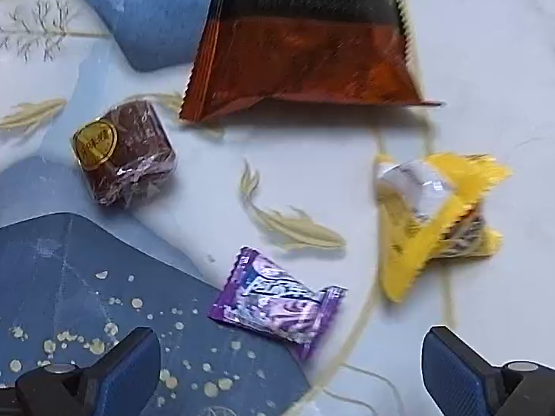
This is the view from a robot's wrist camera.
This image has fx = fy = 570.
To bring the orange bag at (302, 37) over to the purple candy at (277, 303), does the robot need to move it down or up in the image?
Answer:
Down.
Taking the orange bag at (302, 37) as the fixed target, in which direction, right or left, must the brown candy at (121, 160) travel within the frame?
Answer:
Right.
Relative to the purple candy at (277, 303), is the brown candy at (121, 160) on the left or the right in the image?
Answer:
Left.
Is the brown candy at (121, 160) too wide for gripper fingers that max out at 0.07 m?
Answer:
Nope.
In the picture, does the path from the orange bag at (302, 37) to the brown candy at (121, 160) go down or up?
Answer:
Down.
